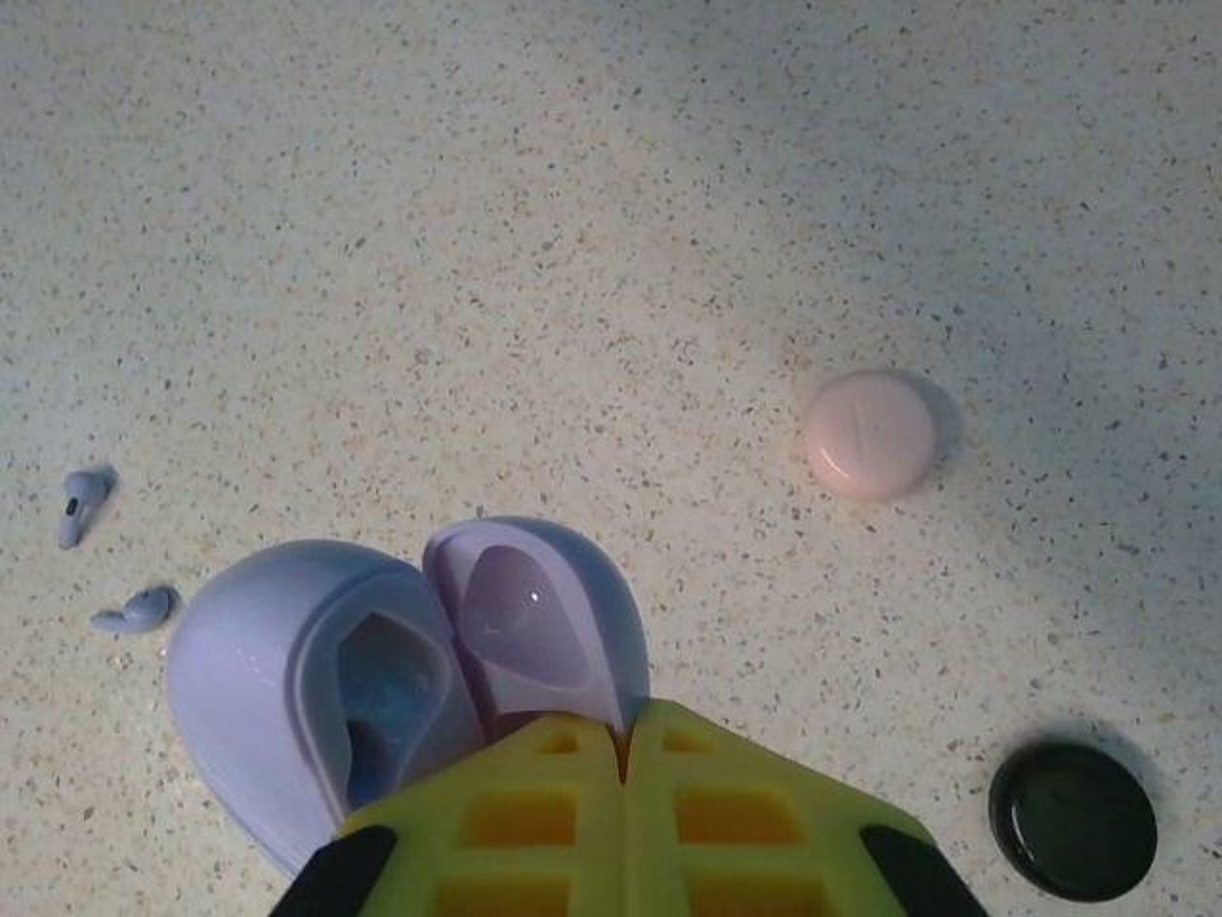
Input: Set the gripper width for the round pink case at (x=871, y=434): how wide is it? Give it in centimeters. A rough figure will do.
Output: 5 cm
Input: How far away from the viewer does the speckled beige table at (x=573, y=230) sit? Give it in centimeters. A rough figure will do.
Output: 32 cm
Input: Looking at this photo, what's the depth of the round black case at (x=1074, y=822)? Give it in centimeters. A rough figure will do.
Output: 24 cm
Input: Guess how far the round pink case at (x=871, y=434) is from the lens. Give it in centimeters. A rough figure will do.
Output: 27 cm
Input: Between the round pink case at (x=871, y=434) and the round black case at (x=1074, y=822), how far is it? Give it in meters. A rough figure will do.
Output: 0.14 m
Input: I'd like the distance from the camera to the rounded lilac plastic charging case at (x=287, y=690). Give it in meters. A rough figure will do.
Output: 0.07 m
